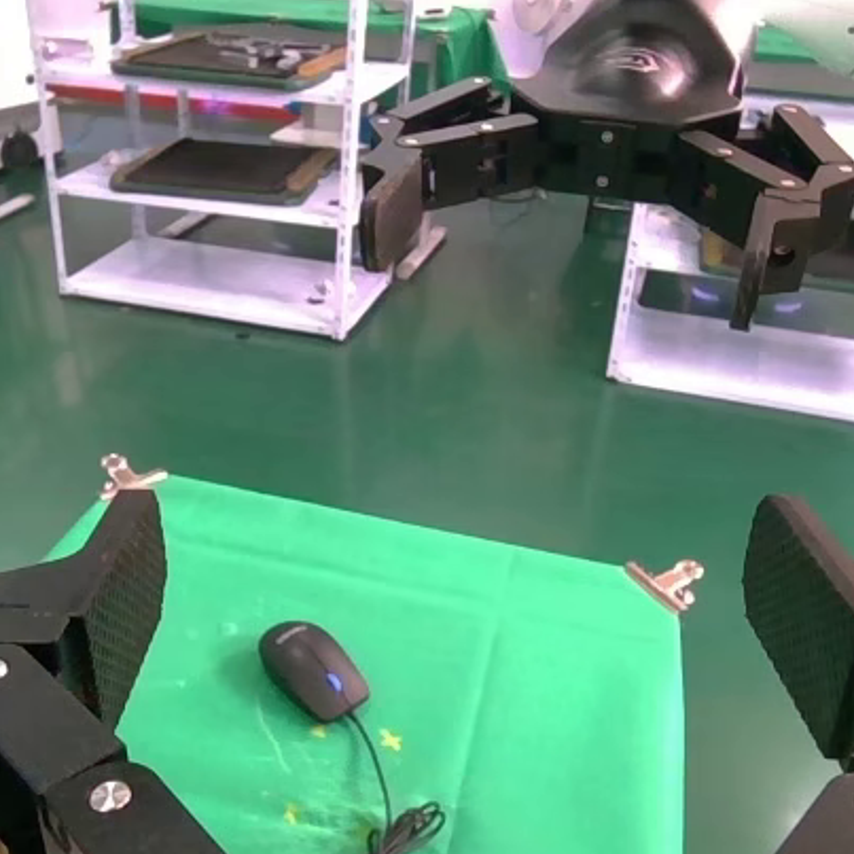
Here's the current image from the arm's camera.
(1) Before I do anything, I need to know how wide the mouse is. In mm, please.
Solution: 53
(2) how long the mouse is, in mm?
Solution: 88
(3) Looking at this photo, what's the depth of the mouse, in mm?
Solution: 691
